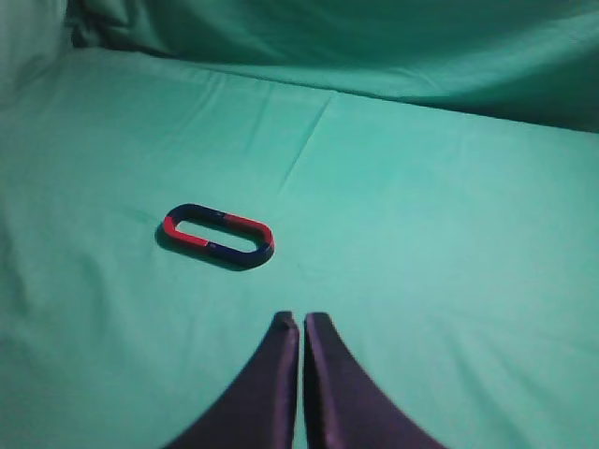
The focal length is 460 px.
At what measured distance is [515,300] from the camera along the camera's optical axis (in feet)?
1.706

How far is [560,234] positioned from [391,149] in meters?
0.253

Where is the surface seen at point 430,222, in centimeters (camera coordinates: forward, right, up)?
(60.2, 16.9, -1.9)

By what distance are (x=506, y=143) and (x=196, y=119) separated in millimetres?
501

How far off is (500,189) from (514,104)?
175 mm

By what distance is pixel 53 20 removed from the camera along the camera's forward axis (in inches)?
35.72

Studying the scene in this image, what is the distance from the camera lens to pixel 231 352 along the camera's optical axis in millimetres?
503

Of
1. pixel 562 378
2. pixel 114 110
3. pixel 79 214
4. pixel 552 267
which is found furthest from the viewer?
pixel 114 110

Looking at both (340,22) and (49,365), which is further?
(340,22)

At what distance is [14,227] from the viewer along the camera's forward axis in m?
0.657

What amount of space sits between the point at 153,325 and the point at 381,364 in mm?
260

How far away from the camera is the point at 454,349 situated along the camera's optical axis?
1.608 ft

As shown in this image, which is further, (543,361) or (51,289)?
(51,289)

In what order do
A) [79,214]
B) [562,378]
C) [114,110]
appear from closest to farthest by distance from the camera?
[562,378], [79,214], [114,110]

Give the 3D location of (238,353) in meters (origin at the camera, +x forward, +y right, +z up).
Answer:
(0.502, -0.069, -0.159)

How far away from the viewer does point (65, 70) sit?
940 mm

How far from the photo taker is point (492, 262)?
554 millimetres

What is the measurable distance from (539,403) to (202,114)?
643mm

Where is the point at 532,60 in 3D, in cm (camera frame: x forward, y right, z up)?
(66.2, 32.9, 21.1)

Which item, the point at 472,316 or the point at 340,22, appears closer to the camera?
the point at 472,316

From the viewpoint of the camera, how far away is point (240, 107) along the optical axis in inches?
31.80

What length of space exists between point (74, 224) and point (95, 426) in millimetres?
298

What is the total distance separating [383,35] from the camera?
725 millimetres
